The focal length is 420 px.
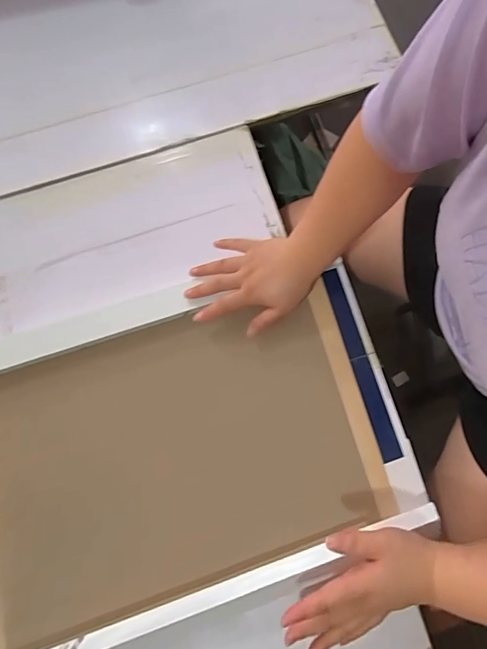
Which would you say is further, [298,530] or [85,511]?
[85,511]

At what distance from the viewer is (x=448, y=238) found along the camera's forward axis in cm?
28.8

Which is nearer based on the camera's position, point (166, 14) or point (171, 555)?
point (171, 555)

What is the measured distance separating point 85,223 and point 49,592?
0.447 metres

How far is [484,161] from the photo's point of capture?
232 mm

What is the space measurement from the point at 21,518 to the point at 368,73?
0.762 meters

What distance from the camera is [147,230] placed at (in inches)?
25.10

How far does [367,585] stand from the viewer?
1.387 ft

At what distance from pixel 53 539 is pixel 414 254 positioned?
60.4 centimetres

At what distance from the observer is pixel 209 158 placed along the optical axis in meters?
0.626

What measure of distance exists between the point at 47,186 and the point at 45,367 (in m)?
0.267

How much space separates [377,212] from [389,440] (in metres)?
0.283

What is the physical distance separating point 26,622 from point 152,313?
35.2 centimetres

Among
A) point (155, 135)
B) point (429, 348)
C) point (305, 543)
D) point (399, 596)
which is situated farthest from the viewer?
point (429, 348)

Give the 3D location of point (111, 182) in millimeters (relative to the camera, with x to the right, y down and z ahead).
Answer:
(-181, -219, 654)

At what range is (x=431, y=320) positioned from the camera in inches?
25.41

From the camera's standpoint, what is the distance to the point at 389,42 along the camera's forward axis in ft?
1.937

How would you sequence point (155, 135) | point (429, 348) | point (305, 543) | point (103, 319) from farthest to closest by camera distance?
point (429, 348) → point (155, 135) → point (103, 319) → point (305, 543)

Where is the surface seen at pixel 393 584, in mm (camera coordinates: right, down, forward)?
(151, 241, 420)

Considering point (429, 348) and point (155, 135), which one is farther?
point (429, 348)

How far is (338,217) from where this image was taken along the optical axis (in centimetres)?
43.8

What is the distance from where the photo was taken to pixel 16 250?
2.177 feet

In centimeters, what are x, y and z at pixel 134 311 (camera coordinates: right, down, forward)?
(-12.6, -2.7, 58.9)
